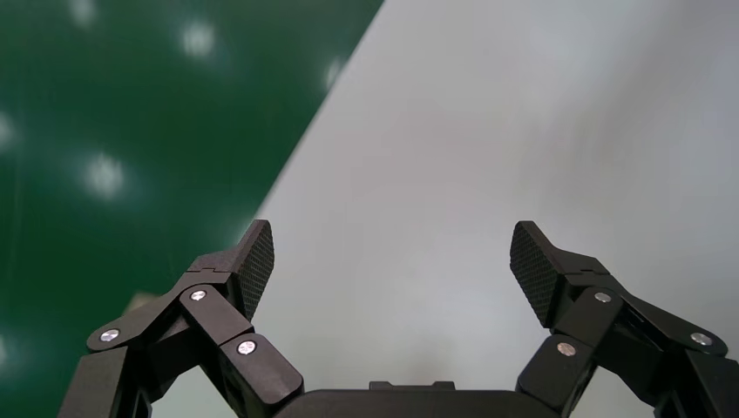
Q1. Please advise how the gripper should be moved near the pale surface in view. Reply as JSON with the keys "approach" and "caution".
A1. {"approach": "Lower the gripper slowly with its fingers open.", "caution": "Avoid pressing or scraping the fingertips against the surface."}

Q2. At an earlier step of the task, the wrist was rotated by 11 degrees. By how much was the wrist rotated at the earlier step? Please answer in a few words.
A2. 11 degrees.

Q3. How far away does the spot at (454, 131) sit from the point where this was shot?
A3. 47.0 centimetres.

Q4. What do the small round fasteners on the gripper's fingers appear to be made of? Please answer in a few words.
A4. Shiny, silver-coloured metal.

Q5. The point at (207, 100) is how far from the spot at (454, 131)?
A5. 31.3 centimetres.

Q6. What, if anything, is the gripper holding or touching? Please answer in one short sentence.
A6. The gripper is not holding anything.

